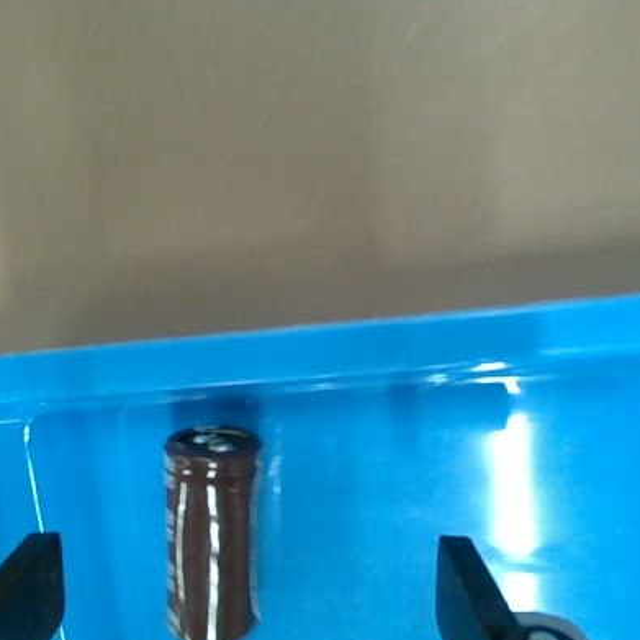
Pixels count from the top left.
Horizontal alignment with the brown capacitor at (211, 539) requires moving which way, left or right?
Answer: left
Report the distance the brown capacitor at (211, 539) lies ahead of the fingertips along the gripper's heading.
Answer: approx. 2.4cm
